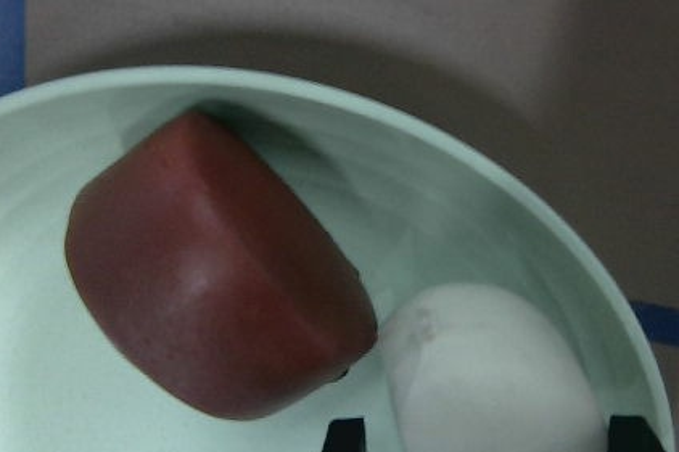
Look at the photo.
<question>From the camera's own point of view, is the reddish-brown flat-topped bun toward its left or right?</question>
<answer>left</answer>
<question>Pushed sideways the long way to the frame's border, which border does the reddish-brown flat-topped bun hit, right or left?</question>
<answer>right</answer>
